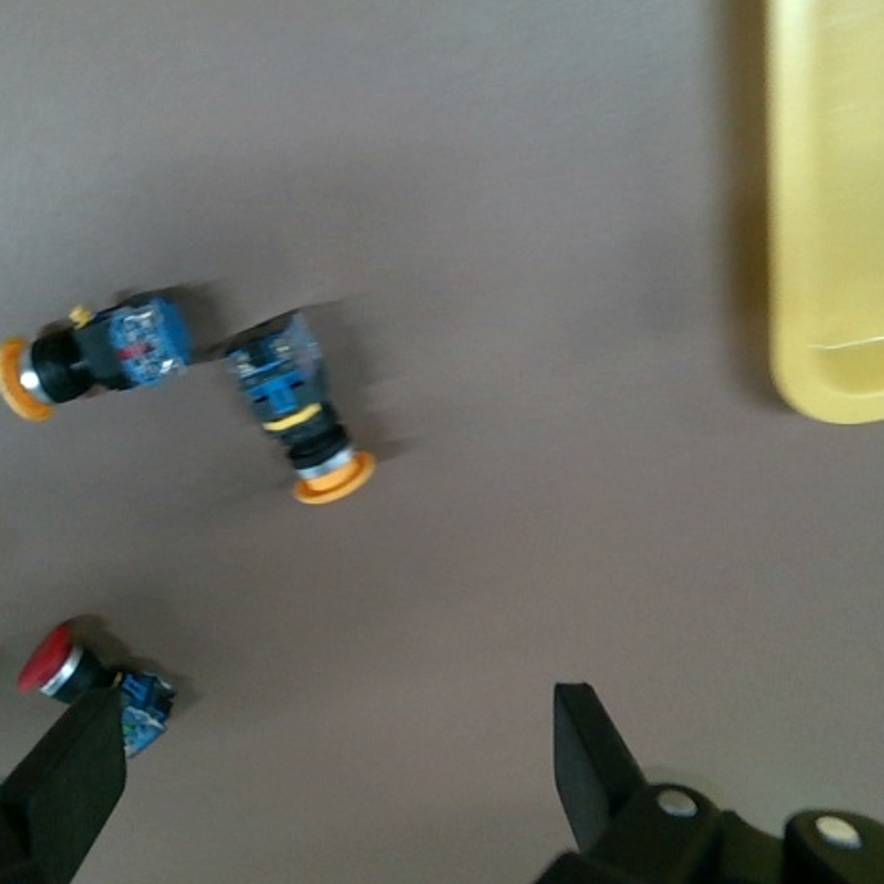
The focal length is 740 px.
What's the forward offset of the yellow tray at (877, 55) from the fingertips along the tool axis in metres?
Approximately 0.13 meters.
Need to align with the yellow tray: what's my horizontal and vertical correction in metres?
Jog 0.20 meters to the right and 0.19 meters up.
